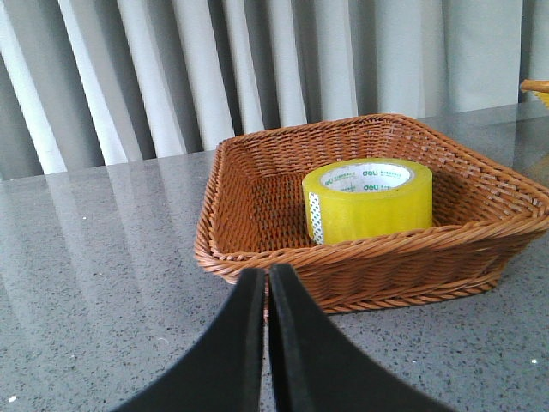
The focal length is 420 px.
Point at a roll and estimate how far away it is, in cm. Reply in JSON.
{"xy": [368, 200], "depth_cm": 32.1}
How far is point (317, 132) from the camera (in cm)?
54.8
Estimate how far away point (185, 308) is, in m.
0.325
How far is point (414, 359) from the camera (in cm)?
25.1
